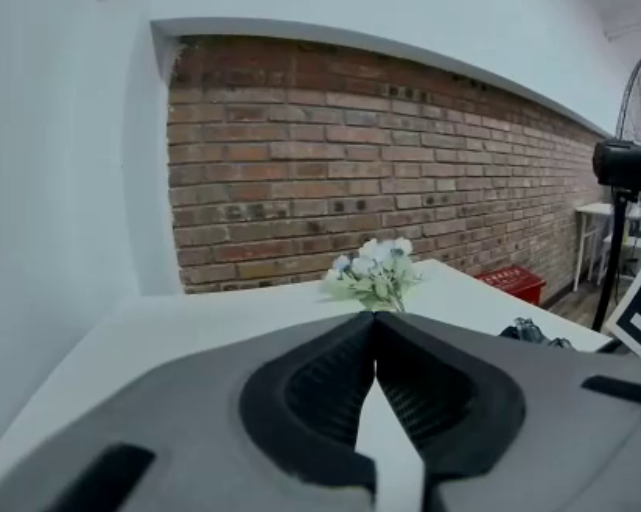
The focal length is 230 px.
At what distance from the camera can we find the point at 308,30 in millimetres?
463

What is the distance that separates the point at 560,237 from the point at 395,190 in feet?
4.91

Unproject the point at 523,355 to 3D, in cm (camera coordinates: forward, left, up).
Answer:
(6.1, -6.5, -3.8)

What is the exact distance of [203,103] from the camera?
0.58 meters

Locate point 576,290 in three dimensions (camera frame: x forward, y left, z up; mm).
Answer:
(1394, -2228, -480)

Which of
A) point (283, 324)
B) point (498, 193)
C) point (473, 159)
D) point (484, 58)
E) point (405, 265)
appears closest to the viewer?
point (283, 324)

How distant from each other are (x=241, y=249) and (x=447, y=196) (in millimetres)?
788

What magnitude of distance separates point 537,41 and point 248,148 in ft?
5.04

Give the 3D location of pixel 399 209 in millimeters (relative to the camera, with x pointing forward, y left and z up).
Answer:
(804, -283, 164)

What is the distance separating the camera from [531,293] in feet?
2.59

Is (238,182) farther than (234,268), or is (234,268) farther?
(234,268)

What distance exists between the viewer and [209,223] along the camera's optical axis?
2.254 feet

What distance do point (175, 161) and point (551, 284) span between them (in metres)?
2.26

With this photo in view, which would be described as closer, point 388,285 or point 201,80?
point 388,285

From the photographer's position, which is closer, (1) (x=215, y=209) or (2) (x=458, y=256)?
(1) (x=215, y=209)

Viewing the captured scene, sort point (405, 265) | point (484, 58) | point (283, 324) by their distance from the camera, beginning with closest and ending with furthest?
point (283, 324)
point (405, 265)
point (484, 58)

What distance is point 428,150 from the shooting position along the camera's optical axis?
0.76 m

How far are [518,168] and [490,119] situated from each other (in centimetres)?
34.2

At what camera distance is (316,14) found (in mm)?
425

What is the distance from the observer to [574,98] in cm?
70.9

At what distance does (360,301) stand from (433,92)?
0.83 meters

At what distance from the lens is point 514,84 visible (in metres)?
0.62

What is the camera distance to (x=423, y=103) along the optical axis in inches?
27.56
